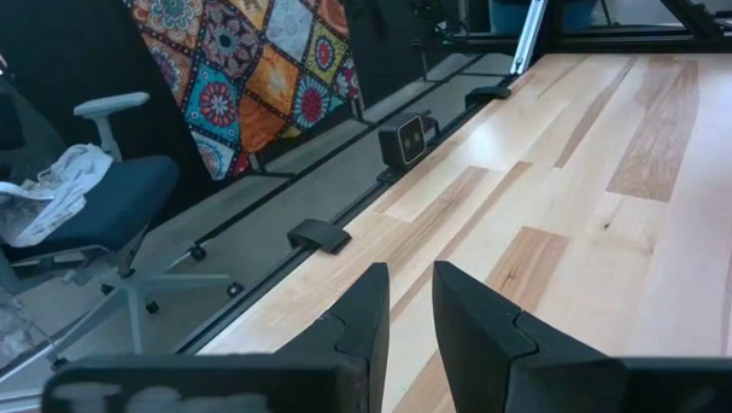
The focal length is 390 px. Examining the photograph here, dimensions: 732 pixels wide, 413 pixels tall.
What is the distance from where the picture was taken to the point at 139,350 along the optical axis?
4.514 feet

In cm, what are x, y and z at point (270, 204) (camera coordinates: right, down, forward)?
(-51.9, -1.0, 214.8)

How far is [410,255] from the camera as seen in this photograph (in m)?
0.317

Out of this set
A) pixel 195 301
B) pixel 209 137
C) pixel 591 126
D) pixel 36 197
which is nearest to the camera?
pixel 591 126

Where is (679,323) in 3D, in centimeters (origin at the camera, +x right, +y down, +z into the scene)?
(18.5, 6.8, 22.4)

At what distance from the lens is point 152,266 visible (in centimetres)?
183.1

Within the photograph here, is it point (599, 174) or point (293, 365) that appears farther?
point (599, 174)

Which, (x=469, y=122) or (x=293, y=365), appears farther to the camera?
(x=469, y=122)

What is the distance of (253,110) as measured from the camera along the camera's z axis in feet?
7.335

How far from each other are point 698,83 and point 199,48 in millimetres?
2000

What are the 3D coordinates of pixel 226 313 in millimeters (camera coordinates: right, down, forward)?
(-107, 82, 302)

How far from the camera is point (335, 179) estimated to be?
2.255 meters

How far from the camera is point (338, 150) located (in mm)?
2596

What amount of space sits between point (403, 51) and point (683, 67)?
2844 millimetres

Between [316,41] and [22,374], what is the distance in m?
2.155

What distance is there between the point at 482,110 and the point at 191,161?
1.882 metres

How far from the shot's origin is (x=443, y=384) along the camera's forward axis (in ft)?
0.730

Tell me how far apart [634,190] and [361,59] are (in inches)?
108.11

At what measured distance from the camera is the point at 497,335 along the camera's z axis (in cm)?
6.5

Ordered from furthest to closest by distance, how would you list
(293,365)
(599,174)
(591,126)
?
1. (591,126)
2. (599,174)
3. (293,365)

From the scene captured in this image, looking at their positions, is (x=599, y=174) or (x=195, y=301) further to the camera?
(x=195, y=301)

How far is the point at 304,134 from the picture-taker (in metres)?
2.637

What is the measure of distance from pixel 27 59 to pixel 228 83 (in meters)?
0.814
